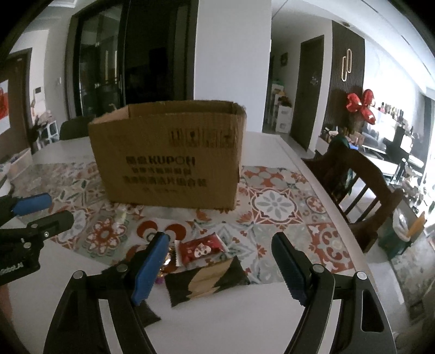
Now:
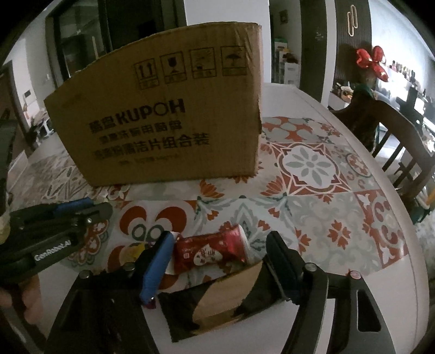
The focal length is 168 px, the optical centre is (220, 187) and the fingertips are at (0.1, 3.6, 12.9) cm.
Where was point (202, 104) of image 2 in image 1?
[205, 162]
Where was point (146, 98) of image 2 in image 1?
[172, 152]
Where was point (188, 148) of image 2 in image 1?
[192, 187]
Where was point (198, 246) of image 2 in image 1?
[195, 245]
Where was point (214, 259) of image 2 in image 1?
[205, 252]
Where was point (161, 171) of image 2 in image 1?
[170, 199]
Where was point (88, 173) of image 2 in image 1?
[114, 190]
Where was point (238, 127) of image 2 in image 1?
[225, 178]
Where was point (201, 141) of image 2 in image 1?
[201, 184]
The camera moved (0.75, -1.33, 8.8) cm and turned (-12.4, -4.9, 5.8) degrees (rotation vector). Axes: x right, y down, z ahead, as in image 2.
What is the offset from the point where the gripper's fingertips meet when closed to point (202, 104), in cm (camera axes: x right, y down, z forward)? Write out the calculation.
Same point in image 1: (205, 162)
Lens distortion: too large to triangulate
Depth ≈ 11.8 cm
Right of the camera ≈ -1.4 cm
Down from the camera ≈ -6.4 cm
Offset = (right, down, depth) - fingertips = (-1.4, -6.4, 11.8) - (0.1, 3.6, 12.9) = (-1.5, -10.0, -1.1) cm
Would the fingertips close on that exact spot? no
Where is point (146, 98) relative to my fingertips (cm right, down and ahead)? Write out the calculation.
Same point in image 1: (172, 152)
Lens distortion: too large to triangulate
Depth ≈ 11.0 cm
Right of the camera ≈ -5.8 cm
Down from the camera ≈ -7.0 cm
Offset = (right, down, depth) - fingertips = (-5.8, -7.0, 11.0) - (0.1, 3.6, 12.9) = (-5.9, -10.6, -1.9) cm
Would the fingertips close on that exact spot? no
